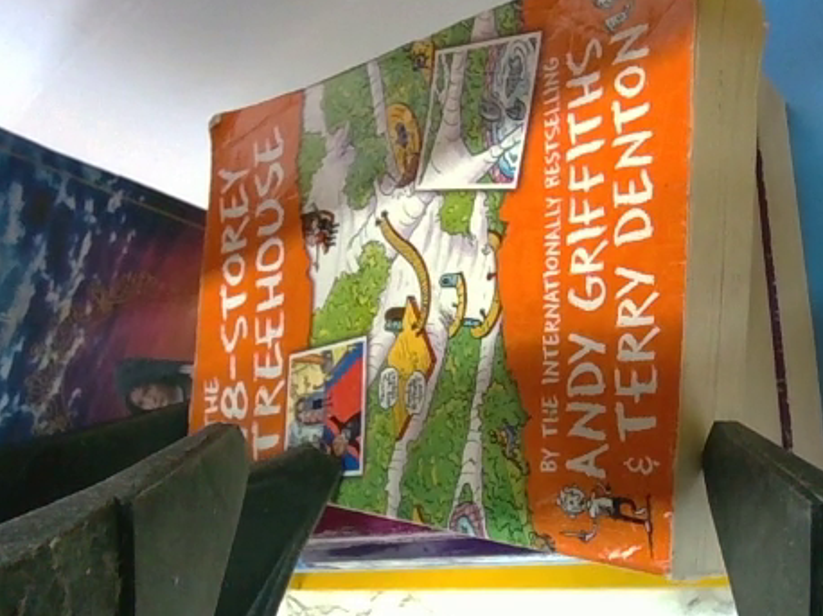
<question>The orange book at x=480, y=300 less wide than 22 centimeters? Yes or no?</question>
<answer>Yes.</answer>
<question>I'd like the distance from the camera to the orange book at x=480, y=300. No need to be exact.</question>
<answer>Around 18 centimeters.</answer>
